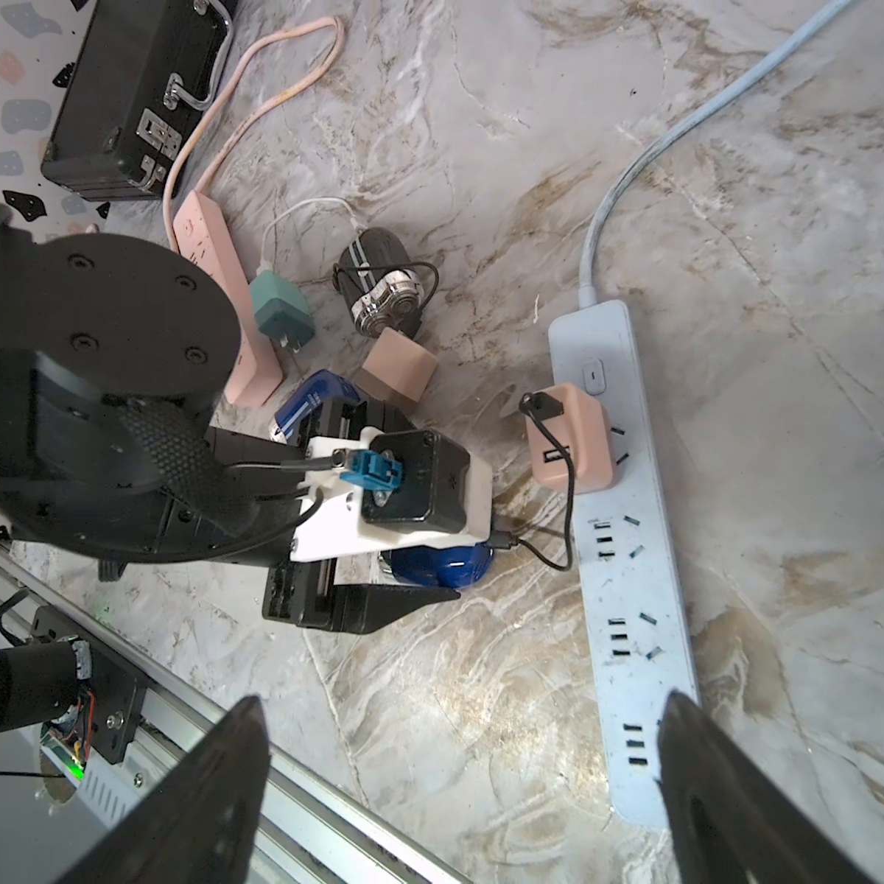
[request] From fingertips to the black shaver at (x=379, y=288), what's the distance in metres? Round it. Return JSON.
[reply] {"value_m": 0.29}
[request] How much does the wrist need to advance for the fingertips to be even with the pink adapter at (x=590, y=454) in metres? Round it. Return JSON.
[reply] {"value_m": 0.13}
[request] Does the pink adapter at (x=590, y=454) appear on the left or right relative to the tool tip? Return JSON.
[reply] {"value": "right"}
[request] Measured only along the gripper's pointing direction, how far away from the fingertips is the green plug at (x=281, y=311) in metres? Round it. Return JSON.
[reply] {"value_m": 0.31}
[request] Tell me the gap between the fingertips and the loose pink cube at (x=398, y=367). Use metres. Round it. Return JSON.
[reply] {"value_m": 0.25}
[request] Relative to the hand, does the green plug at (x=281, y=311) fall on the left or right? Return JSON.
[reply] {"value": "left"}
